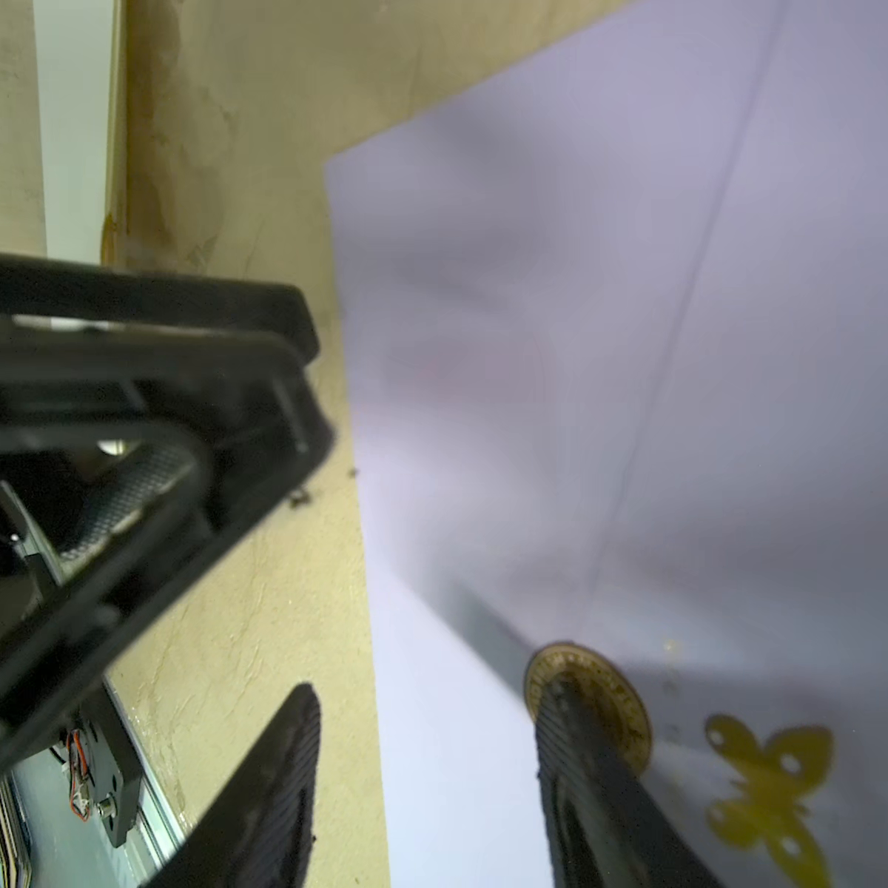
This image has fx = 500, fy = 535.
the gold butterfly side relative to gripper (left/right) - Right.
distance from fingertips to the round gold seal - 1.3in.
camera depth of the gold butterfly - 2.9in.
